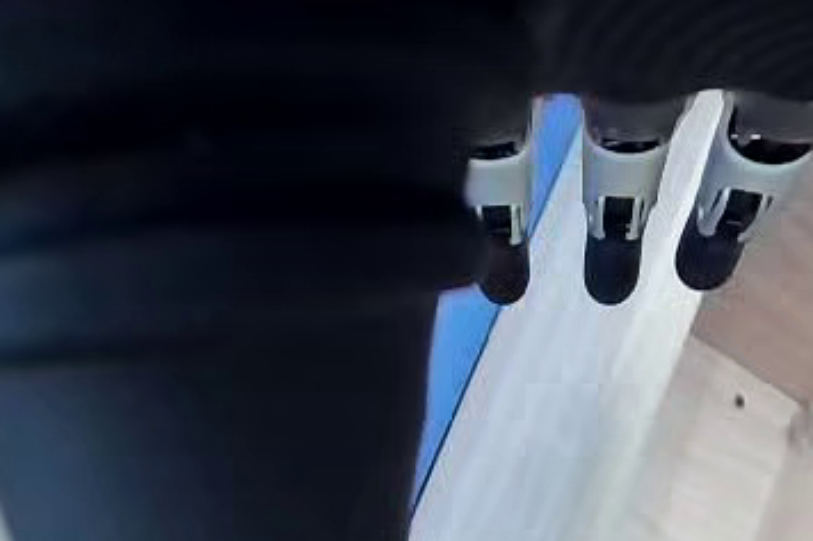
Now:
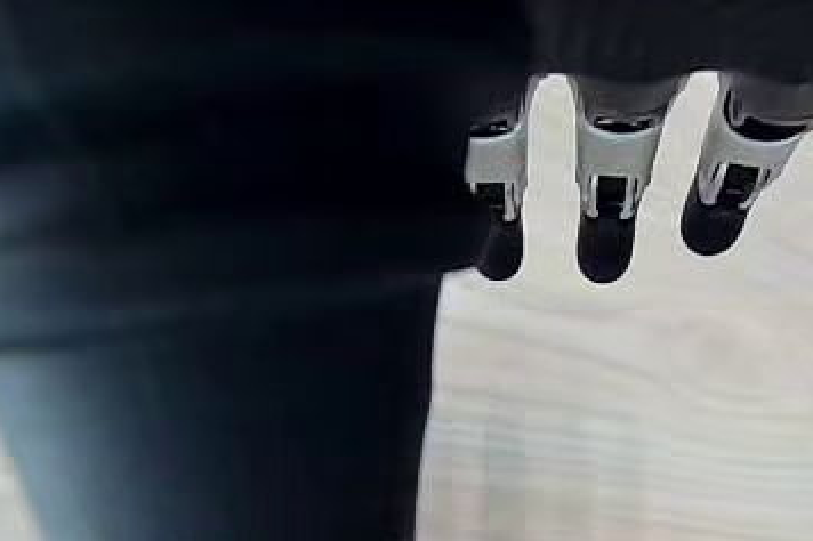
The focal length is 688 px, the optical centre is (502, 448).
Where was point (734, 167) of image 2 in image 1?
on the gripper
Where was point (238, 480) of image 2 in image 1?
on the gripper
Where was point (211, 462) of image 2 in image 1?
on the gripper
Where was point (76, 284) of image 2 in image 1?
on the gripper
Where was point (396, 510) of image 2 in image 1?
on the gripper
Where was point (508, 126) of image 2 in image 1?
on the gripper
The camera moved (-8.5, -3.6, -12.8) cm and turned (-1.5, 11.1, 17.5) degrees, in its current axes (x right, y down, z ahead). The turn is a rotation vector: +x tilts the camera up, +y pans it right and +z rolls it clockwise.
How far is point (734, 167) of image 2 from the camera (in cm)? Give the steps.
Same point in image 1: it moves with the camera, so can't triangulate
Depth by eye ≈ 14.8 cm
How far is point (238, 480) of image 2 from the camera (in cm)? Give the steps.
Same point in image 1: it moves with the camera, so can't triangulate
Depth by eye ≈ 5.7 cm
